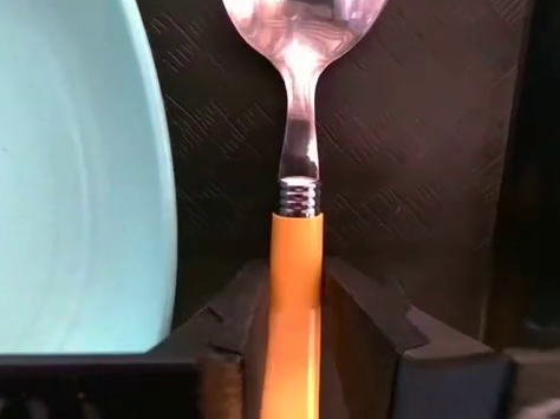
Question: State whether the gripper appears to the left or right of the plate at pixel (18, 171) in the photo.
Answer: right

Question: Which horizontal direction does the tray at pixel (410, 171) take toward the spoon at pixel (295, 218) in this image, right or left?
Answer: left

